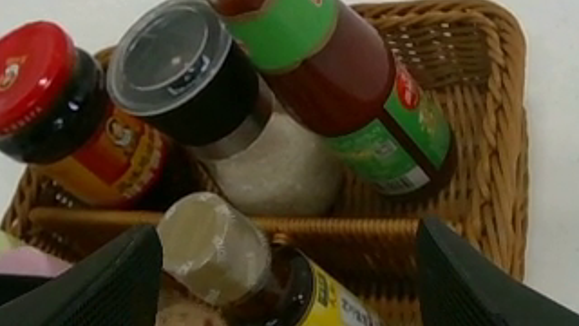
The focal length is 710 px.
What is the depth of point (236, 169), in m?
0.344
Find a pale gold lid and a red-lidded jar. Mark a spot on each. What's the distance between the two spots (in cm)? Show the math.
Pale gold lid: at (218, 254), depth ≈ 21.1 cm
Red-lidded jar: at (31, 96), depth ≈ 32.8 cm
Offset in the image plane ≈ 11.5 cm
Depth offset = 32.8 - 21.1 = 11.7 cm
Total distance = √(offset in the image plane² + depth offset²) = √(11.5² + 11.7²) = 16.4 cm
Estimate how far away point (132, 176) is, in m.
0.385
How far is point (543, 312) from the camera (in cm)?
9.4
